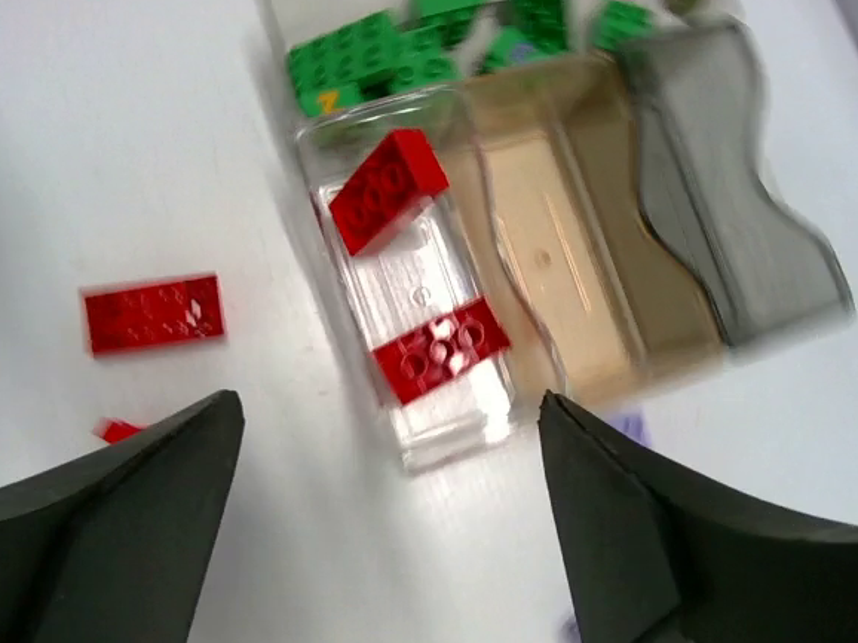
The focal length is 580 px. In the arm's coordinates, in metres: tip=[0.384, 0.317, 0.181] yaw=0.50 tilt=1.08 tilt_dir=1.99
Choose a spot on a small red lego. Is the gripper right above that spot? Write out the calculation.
Small red lego: pixel (389, 189)
Where the gripper would land: (355, 430)
Gap right in the image ~ 0.010 m
Gap up in the image ~ 0.111 m
Image right, in the arm's axes = (cos(yaw), sin(yaw)) = (cos(0.50), sin(0.50)) = (0.878, 0.479)
Image up, in the arm's axes = (-sin(yaw), cos(yaw)) = (-0.479, 0.878)
Move = gap right * image right + gap up * image up = 0.010 * (0.878, 0.479) + 0.111 * (-0.479, 0.878) = (-0.044, 0.102) m
Goal = tip + move = (0.384, 0.317) + (-0.044, 0.102) = (0.340, 0.419) m
Length of the move = sqrt((-0.044)**2 + 0.102**2) = 0.111 m
Lined up (within 0.02 m)? 0.111 >= 0.02, so no
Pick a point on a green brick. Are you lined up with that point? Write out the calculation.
Green brick: pixel (319, 103)
Where the gripper would land: (355, 430)
Gap right in the image ~ -0.024 m
Gap up in the image ~ 0.160 m
Image right, in the arm's axes = (cos(yaw), sin(yaw)) = (cos(0.50), sin(0.50)) = (0.878, 0.479)
Image up, in the arm's axes = (-sin(yaw), cos(yaw)) = (-0.479, 0.878)
Move = gap right * image right + gap up * image up = -0.024 * (0.878, 0.479) + 0.160 * (-0.479, 0.878) = (-0.098, 0.129) m
Goal = tip + move = (0.384, 0.317) + (-0.098, 0.129) = (0.286, 0.446) m
Length of the move = sqrt((-0.098)**2 + 0.129**2) = 0.162 m
Lined up (within 0.02 m)? 0.162 >= 0.02, so no
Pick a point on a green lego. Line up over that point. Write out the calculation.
Green lego: pixel (619, 23)
Where the gripper would land: (355, 430)
Gap right in the image ~ 0.145 m
Gap up in the image ~ 0.235 m
Image right, in the arm's axes = (cos(yaw), sin(yaw)) = (cos(0.50), sin(0.50)) = (0.878, 0.479)
Image up, in the arm's axes = (-sin(yaw), cos(yaw)) = (-0.479, 0.878)
Move = gap right * image right + gap up * image up = 0.145 * (0.878, 0.479) + 0.235 * (-0.479, 0.878) = (0.015, 0.276) m
Goal = tip + move = (0.384, 0.317) + (0.015, 0.276) = (0.399, 0.593) m
Length of the move = sqrt(0.015**2 + 0.276**2) = 0.276 m
Already lined up (within 0.02 m)? 0.276 >= 0.02, so no
